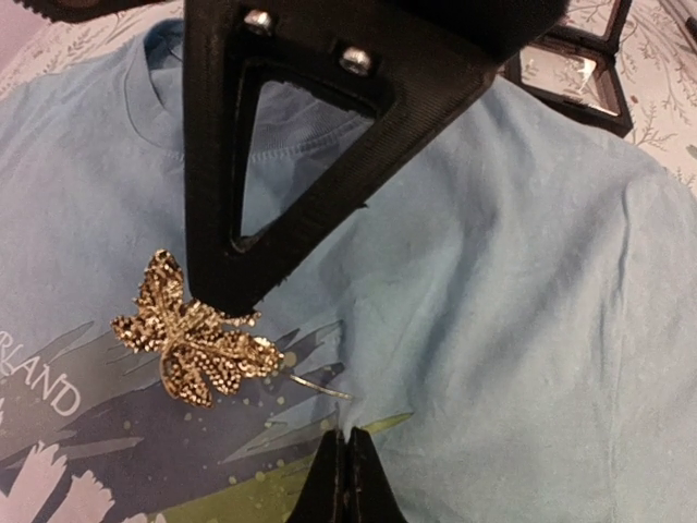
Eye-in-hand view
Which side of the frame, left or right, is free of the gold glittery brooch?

right

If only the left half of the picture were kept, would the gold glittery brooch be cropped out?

no

